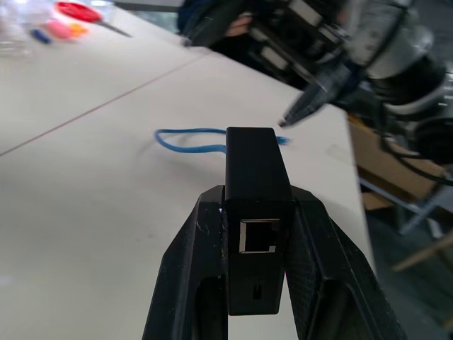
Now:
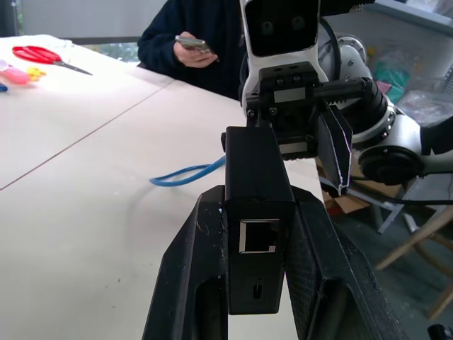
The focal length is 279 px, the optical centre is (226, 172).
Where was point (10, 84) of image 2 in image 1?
[52, 37]
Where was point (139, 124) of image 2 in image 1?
[174, 89]
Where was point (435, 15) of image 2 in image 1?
out of view
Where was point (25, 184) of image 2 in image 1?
[63, 133]
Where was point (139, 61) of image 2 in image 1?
[176, 30]
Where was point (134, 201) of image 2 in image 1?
[167, 163]
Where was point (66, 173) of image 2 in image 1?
[102, 128]
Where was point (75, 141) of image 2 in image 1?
[112, 98]
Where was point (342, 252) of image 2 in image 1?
on the gripper
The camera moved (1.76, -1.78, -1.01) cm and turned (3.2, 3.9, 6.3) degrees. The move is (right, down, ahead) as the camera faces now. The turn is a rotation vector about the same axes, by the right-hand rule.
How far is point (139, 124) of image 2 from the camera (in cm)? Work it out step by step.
Match in image 1: (174, 89)
Lens distortion: small
Corrected for the turn = (174, 89) rotated by (-3.2, -3.9, -6.3) degrees = (147, 112)
Disparity in y = 112 − 124 = -12 px
Pixels from centre = 112 − 172 = -60 px
Depth = (focal length × move down − pixels from centre × move ahead) / disparity = (279 × (-1.78) − (-60) × (-1.01)) / (-12) = (-496.62 − 60.6) / (-12) = -557.22 / (-12) = 46.4 cm
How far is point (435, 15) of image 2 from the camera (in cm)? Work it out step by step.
Match in image 1: out of view, so can't triangulate
Depth ≈ 127.0 cm
